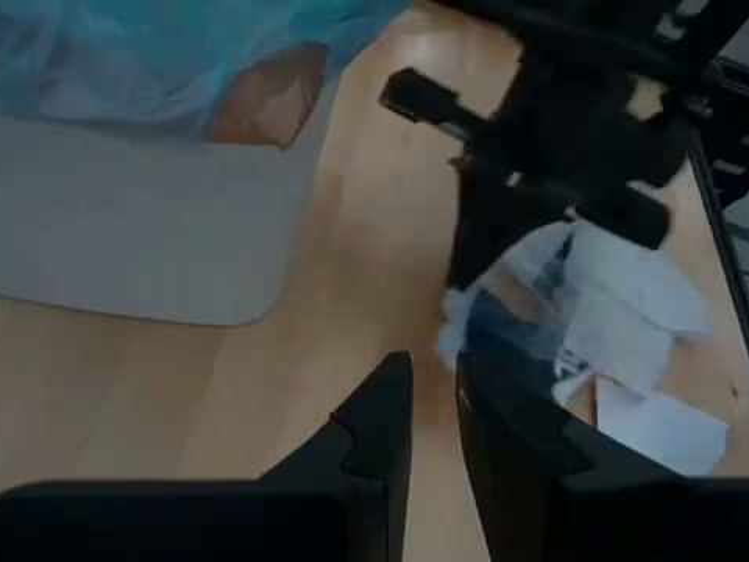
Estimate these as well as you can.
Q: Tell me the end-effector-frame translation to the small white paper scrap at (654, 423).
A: 15.5 centimetres to the right / 13.4 centimetres down / 17.1 centimetres forward
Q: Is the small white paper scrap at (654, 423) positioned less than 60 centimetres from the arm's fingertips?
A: Yes
